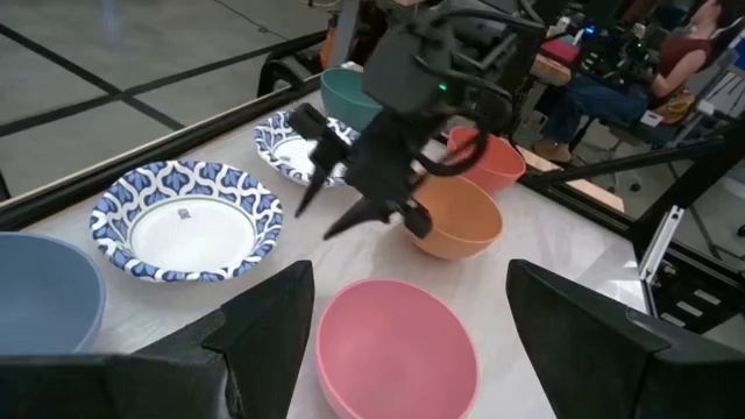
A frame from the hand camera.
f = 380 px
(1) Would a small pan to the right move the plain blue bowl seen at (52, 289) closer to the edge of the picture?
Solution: yes
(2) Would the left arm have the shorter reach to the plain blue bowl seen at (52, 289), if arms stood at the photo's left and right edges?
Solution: yes
